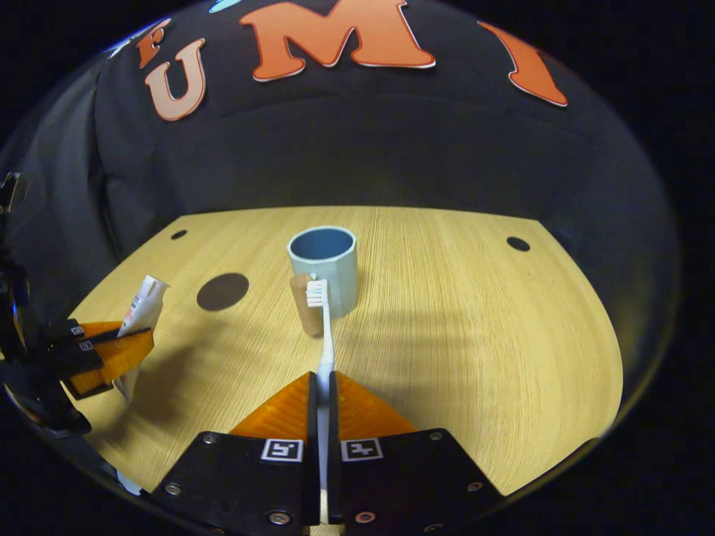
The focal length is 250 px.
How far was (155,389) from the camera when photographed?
18.4cm

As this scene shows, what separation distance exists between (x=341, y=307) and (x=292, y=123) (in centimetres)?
42.1

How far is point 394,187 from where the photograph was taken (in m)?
0.487

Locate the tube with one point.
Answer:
(141, 313)

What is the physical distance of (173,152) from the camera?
1.480ft

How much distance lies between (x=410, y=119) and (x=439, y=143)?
7.3cm

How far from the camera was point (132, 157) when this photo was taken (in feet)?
1.452

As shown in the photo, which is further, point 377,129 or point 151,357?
point 377,129

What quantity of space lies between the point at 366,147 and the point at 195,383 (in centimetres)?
51.7

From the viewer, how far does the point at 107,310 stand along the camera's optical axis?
290mm

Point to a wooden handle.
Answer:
[305, 306]

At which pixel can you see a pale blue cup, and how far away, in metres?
(323,268), 0.234 metres

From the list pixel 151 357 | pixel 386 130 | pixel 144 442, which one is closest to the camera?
pixel 144 442

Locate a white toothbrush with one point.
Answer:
(328,350)

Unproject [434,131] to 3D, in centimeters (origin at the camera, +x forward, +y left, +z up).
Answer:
(38.4, -15.9, 29.3)

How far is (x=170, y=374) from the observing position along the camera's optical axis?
0.206 m

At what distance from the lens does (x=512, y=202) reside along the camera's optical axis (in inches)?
17.30

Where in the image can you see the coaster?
(223, 291)

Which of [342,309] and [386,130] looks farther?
[386,130]

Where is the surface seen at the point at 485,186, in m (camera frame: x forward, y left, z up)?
(0.434, -0.270, 0.193)

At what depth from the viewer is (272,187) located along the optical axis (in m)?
0.524

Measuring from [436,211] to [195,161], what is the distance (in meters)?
0.598
